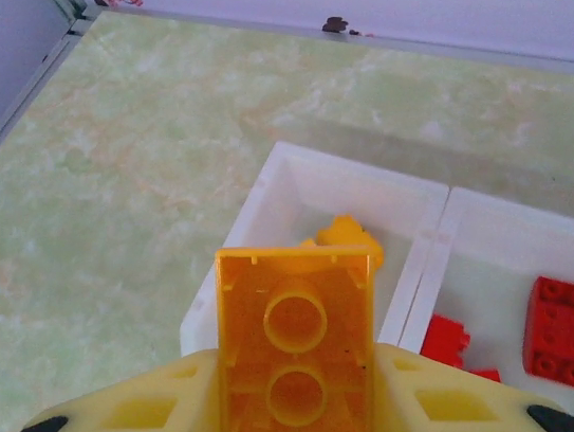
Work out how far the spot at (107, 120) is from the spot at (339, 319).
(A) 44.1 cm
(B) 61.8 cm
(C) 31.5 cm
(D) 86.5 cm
(A)
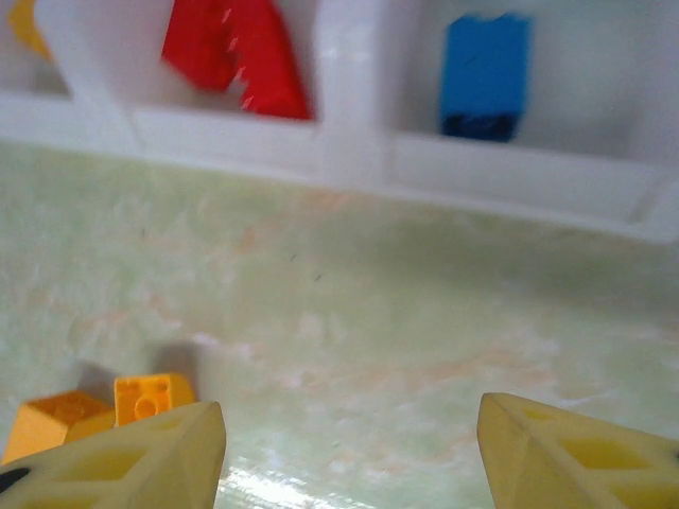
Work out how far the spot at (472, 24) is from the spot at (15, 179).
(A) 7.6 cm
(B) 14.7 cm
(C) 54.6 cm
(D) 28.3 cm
(D)
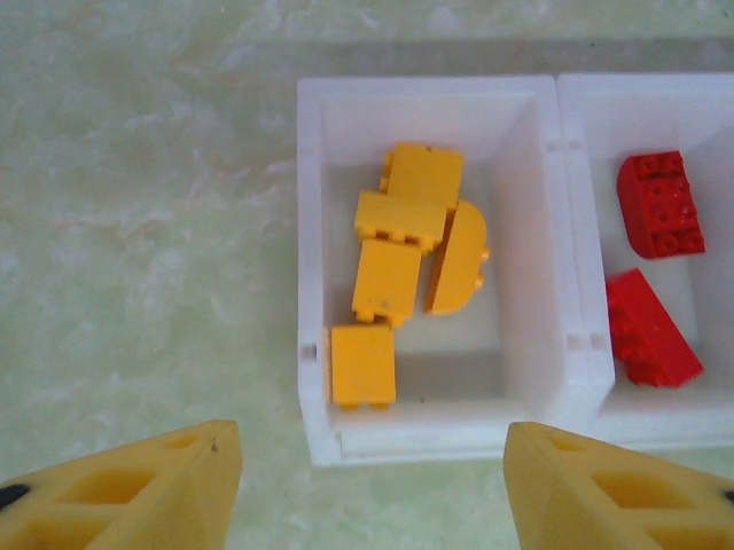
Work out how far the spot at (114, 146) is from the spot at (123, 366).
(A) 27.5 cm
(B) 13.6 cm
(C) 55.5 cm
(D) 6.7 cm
(B)
